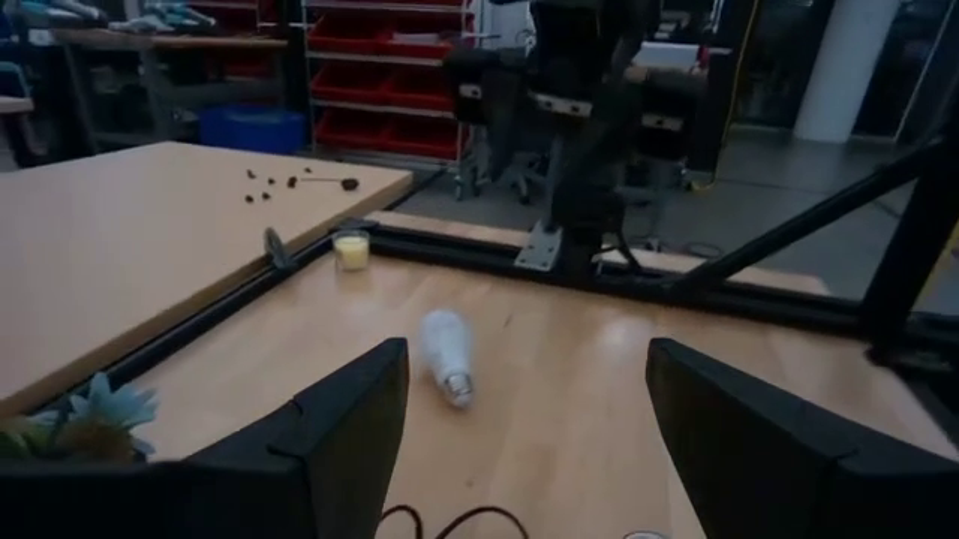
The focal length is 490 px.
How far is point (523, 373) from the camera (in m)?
0.497
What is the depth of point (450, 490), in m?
0.366
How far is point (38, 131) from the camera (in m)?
2.486
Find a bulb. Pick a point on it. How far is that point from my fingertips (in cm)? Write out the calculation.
Where the fingertips would meet: pixel (528, 358), depth: about 11.0 cm
Bulb: pixel (445, 351), depth: about 45.8 cm
Ahead = object depth - fingertip depth = 45.8 - 11.0 = 34.8 cm
Right of the fingertips: about -4.5 cm
Down from the fingertips: about 5.4 cm
Straight-line distance = sqrt(ahead^2 + right^2 + down^2) = sqrt(34.8^2 + (-4.5)^2 + 5.4^2) = 35.5 cm
